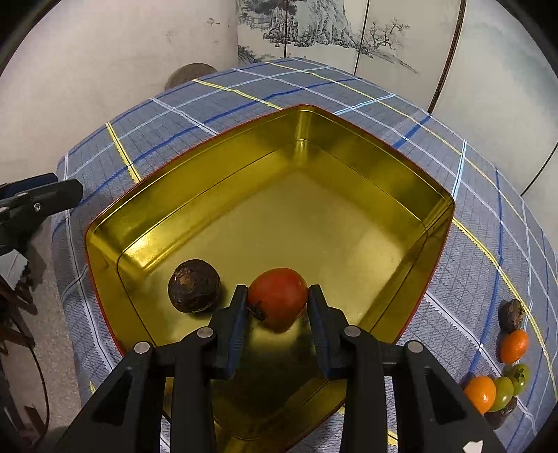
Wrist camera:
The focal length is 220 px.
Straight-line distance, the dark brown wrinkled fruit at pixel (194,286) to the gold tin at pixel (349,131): eighteen centimetres.
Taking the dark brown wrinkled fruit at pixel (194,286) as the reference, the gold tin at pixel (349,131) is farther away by six centimetres.
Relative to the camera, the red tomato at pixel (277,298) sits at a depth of ten centimetres.
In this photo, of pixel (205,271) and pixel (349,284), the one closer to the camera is pixel (205,271).
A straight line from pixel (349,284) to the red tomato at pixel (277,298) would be seven centimetres long.
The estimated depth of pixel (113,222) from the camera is twelve centimetres.
